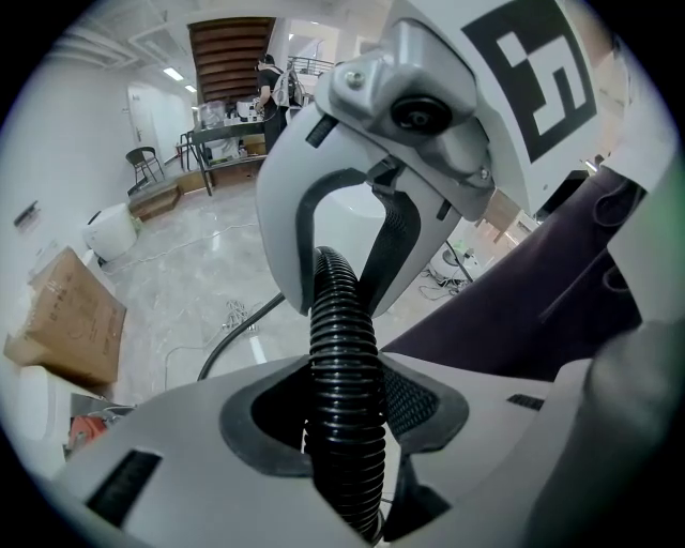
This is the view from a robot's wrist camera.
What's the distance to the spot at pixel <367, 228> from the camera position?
65.0cm.
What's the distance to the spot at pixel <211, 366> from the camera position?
63.0cm.
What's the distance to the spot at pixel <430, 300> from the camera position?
110.0cm.
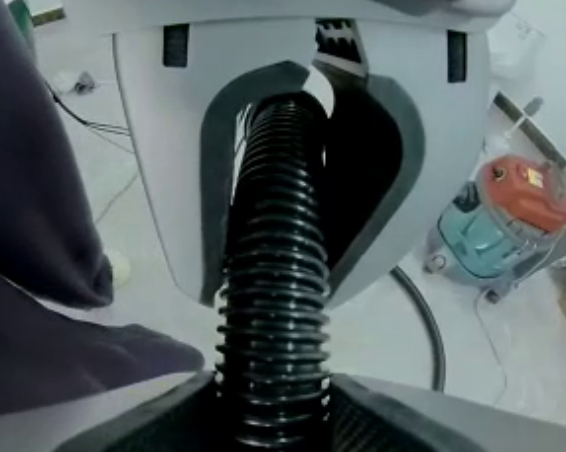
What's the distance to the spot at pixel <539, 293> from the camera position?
103.1cm.
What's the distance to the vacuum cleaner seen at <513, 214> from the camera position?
71.9cm.
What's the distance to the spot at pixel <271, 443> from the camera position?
7.3cm.
